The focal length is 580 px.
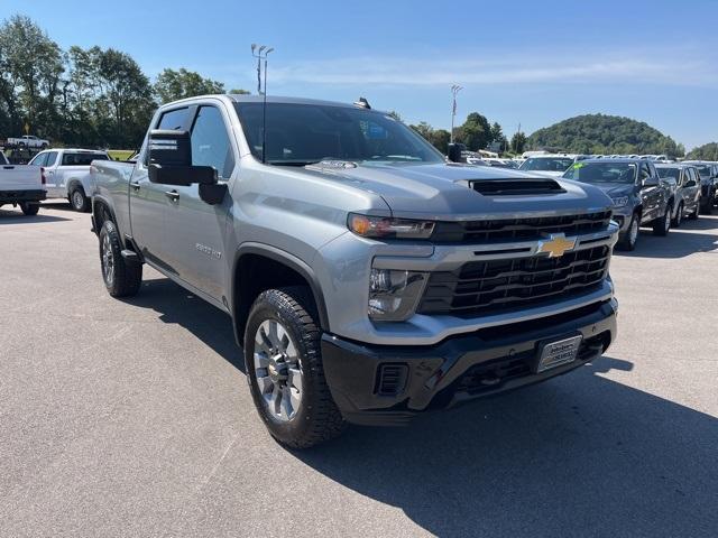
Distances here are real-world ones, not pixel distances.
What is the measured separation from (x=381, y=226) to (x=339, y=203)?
284mm

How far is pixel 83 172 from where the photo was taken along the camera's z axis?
16469 mm

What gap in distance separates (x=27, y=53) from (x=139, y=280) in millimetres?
85059

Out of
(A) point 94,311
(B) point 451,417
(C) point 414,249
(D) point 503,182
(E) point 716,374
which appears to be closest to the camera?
(C) point 414,249

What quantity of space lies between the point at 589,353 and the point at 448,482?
1.10 metres

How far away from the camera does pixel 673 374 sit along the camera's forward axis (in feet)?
15.1

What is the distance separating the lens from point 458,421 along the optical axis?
373 cm

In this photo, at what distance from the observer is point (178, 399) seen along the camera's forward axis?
399 centimetres

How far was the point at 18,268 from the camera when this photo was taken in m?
8.41

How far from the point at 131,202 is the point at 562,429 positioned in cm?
430

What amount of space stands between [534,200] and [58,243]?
33.3 ft

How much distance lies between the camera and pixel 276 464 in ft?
10.4

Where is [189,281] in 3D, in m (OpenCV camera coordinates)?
(-1.34, 0.10, 4.57)

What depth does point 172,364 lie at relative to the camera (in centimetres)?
463

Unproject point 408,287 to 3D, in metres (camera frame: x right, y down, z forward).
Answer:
(0.23, 0.08, 2.62)

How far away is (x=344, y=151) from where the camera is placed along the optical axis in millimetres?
4176

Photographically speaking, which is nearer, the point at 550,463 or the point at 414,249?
the point at 414,249

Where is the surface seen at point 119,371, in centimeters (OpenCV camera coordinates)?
(-185, 79, 448)

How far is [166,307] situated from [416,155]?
3.40 m

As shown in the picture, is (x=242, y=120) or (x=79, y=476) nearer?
(x=79, y=476)

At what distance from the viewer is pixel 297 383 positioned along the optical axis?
3129mm

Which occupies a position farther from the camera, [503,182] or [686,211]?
[686,211]

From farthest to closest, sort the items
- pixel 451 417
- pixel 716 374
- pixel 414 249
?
1. pixel 716 374
2. pixel 451 417
3. pixel 414 249
